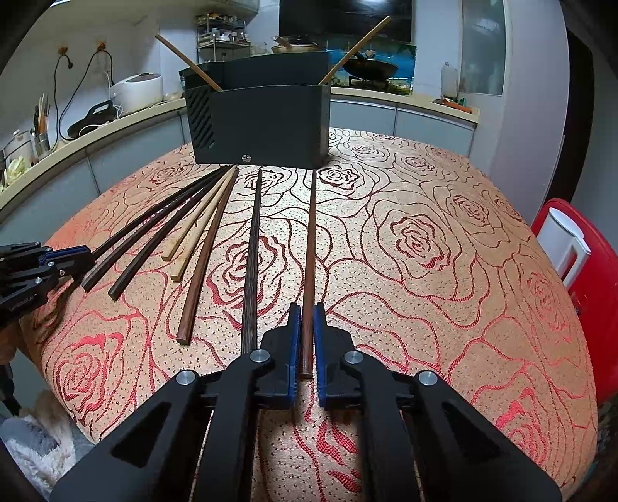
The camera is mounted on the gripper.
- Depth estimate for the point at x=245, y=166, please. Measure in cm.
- It's 31.6 centimetres away.
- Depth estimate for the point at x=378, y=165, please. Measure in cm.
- It's 32.2 centimetres away.
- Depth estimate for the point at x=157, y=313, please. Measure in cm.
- It's 12.8 centimetres away.
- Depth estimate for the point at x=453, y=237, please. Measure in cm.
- It's 19.3 centimetres away.
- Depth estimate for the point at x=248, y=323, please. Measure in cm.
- It's 12.4 centimetres away.
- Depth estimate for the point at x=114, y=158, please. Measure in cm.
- It's 53.5 centimetres away.
